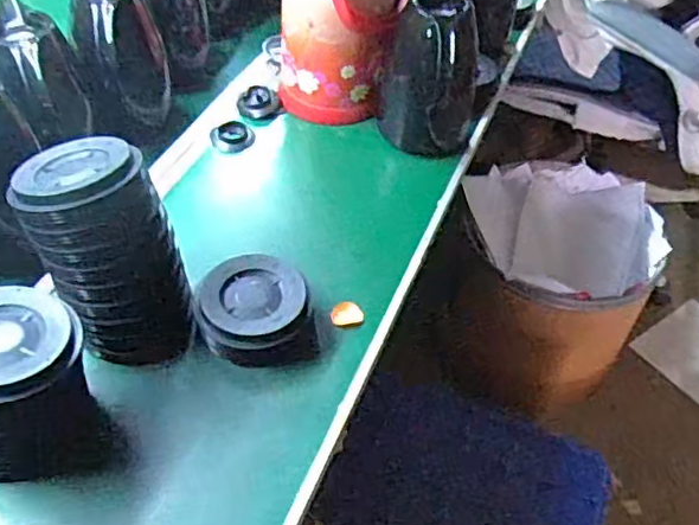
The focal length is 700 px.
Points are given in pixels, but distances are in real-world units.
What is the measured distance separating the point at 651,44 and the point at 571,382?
26.43 inches

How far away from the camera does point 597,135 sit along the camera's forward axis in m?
1.639

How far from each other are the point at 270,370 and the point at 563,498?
56.4cm

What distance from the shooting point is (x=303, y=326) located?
2.443 ft

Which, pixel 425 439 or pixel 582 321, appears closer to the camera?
pixel 425 439

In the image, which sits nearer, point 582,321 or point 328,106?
point 328,106

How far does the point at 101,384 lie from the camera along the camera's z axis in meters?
0.705

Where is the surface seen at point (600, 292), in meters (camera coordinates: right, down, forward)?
(0.559, 0.066, 1.569)

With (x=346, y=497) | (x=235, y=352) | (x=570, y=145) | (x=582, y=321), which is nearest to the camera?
(x=235, y=352)

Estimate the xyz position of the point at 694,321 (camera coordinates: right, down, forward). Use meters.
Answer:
(0.869, 0.149, 1.769)

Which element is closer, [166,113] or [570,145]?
[166,113]

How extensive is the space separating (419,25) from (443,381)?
0.554 metres

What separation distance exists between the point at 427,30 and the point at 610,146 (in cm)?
91.2

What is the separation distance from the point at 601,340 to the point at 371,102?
0.762 meters

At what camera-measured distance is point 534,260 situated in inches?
62.23

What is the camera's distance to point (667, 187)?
2062mm

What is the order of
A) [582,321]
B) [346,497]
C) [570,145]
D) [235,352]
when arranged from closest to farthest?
[235,352], [346,497], [582,321], [570,145]

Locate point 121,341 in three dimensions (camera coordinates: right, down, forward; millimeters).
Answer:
(-237, 82, 732)

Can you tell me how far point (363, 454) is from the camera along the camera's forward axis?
39.75 inches

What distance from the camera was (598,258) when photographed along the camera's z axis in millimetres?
1564

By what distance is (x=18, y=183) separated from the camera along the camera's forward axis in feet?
2.160

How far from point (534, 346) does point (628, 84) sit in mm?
676

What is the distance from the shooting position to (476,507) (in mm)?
1037
